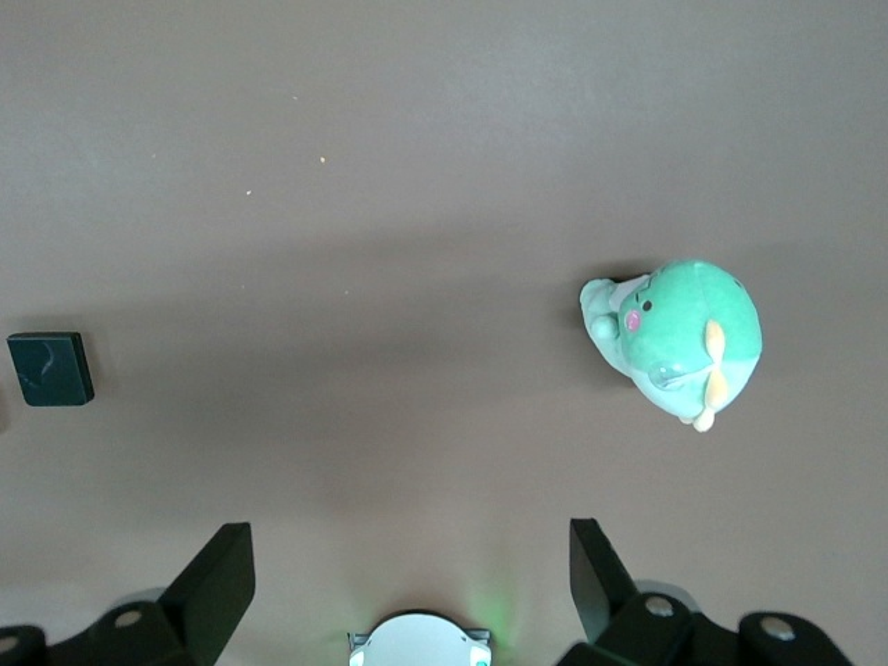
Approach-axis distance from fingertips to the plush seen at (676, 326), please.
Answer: about 228 millimetres
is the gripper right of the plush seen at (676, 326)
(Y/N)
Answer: N
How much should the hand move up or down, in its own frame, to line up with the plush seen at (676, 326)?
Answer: 39 millimetres up
